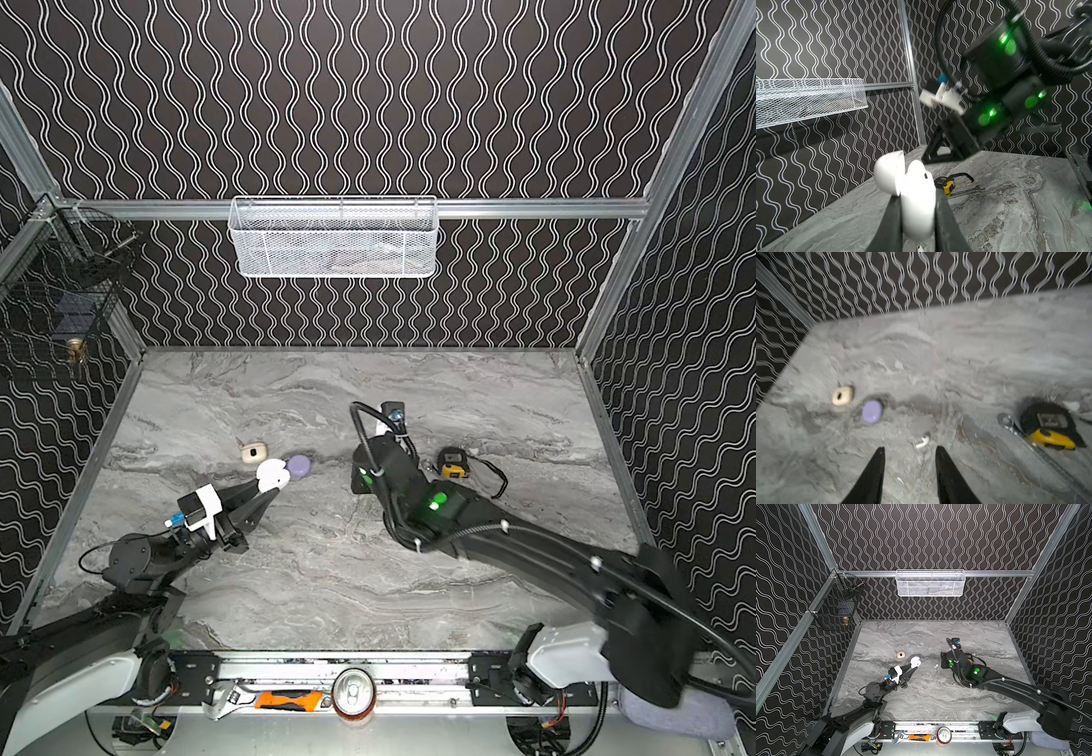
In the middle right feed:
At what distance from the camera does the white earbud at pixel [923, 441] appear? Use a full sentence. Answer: The white earbud at pixel [923, 441] appears at a camera distance of 28.6 cm.
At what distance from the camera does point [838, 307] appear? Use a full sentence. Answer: Point [838, 307] appears at a camera distance of 55.8 cm.
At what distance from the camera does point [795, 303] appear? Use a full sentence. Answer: Point [795, 303] appears at a camera distance of 54.8 cm.
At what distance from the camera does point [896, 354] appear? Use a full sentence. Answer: Point [896, 354] appears at a camera distance of 41.3 cm.
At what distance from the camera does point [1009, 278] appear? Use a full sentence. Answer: Point [1009, 278] appears at a camera distance of 43.5 cm.
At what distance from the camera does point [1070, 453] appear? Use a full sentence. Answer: Point [1070, 453] appears at a camera distance of 24.6 cm.
